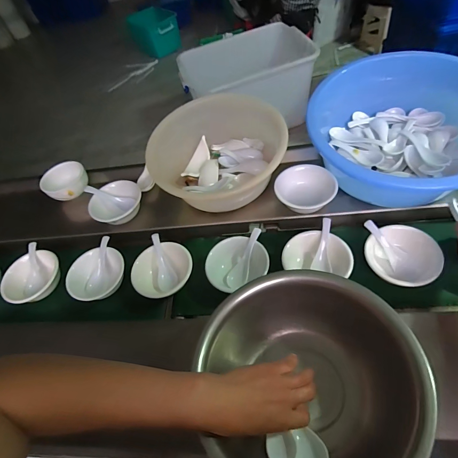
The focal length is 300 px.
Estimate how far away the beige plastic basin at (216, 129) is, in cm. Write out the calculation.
Edge pixels: (145, 151), (286, 151)
Physical size across the line of sight ≈ 28.9 cm
Size in the image = 286 - 145 = 141 px
Depth = focal length × physical size / size in the image = 300 × 28.9 / 141 = 61.5 cm
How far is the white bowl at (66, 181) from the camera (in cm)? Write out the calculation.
Edge pixels: (39, 180), (88, 180)
Physical size across the line of sight ≈ 11.7 cm
Size in the image = 88 - 39 = 49 px
Depth = focal length × physical size / size in the image = 300 × 11.7 / 49 = 71.6 cm
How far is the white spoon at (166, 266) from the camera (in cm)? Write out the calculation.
Edge pixels: (157, 233), (163, 293)
Physical size across the line of sight ≈ 11.5 cm
Size in the image = √((163 - 157)² + (293 - 233)²) = 60 px
Depth = focal length × physical size / size in the image = 300 × 11.5 / 60 = 57.5 cm
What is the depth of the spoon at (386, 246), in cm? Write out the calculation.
Edge pixels: (367, 220), (397, 267)
Physical size across the line of sight ≈ 9.6 cm
Size in the image = √((397 - 367)² + (267 - 220)²) = 56 px
Depth = focal length × physical size / size in the image = 300 × 9.6 / 56 = 51.4 cm
